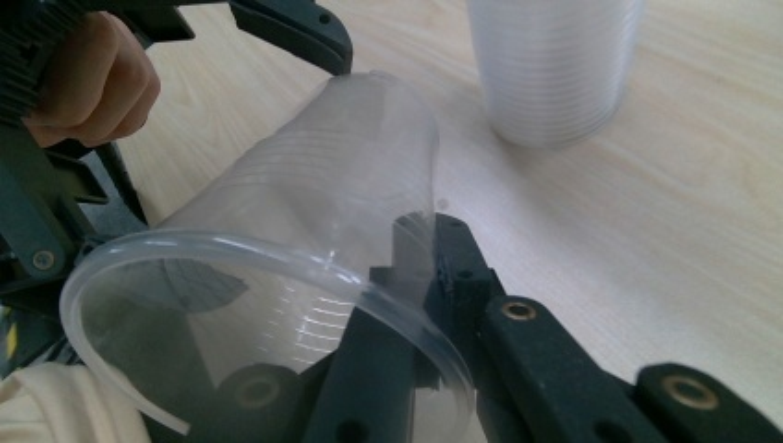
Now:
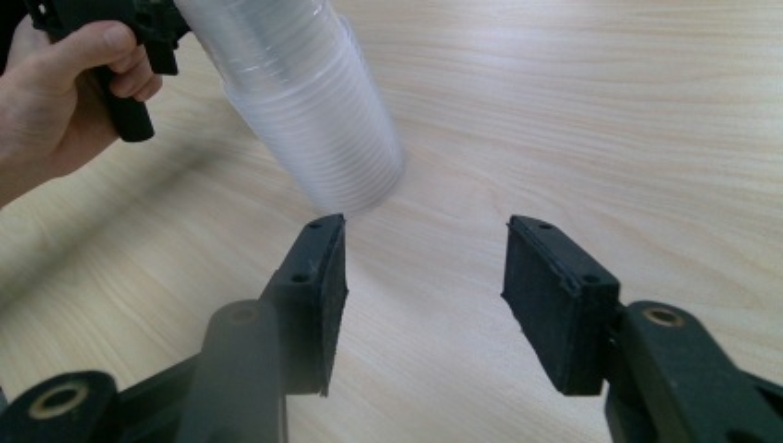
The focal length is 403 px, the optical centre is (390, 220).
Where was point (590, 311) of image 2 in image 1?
on the gripper
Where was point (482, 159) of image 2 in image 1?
[737, 116]
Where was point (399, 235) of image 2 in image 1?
[601, 186]
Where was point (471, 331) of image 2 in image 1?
[685, 328]
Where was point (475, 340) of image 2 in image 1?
[689, 340]
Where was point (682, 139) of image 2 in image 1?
out of view
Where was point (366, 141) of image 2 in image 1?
[607, 61]
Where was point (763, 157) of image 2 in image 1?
out of view
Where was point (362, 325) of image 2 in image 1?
[539, 279]
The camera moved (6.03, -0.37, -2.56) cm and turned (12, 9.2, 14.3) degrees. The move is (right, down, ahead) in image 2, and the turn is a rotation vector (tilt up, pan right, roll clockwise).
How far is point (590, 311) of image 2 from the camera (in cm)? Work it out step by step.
In image 1: it moves with the camera, so can't triangulate
Estimated depth ≈ 7.0 cm
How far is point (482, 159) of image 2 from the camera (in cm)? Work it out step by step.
In image 1: (737, 116)
Lens distortion: small
Without the rotation = (737, 116) rotated by (-12, -9.2, -14.3) degrees = (605, 146)
Shift in x = 605 - 482 = 123 px
Pixels from centre = 605 - 390 = 215 px
Depth = (focal length × move right - pixels from centre × move ahead) / shift = (403 × 6.03 - 215 × (-2.56)) / 123 = (2430.09 - (-550.4)) / 123 = 2980.49 / 123 = 24.2 cm
